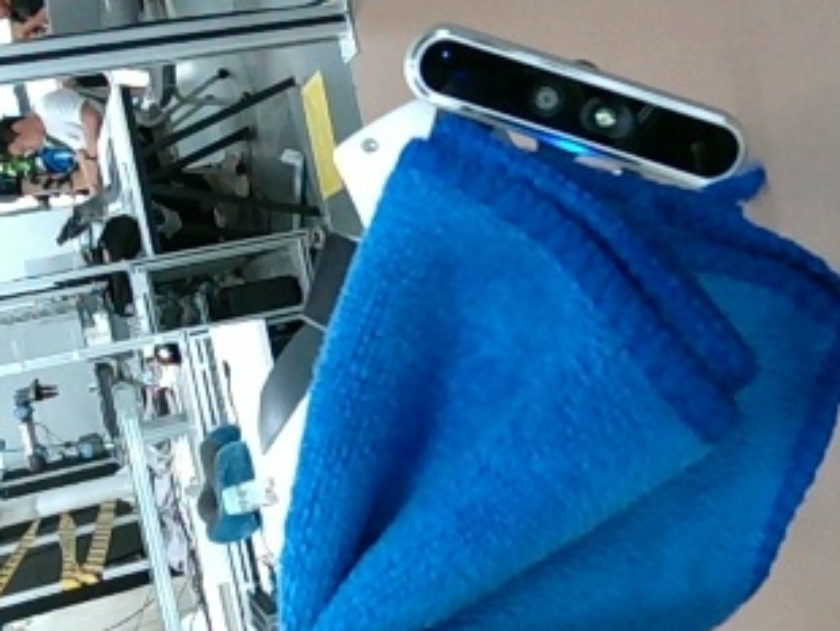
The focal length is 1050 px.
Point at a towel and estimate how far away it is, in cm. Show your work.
Position in the image: (583, 375)
Opposite edges: (303, 449), (783, 532)
Apparent span = sqrt((783 - 303)^2 + (532 - 449)^2) = 487 px
Actual span ≈ 7.6 cm
Depth = focal length * actual span / apparent span = 1050 * 7.6 / 487 = 16.4 cm
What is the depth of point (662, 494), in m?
0.160
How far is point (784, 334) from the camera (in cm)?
16.0
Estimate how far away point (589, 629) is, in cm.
16.0
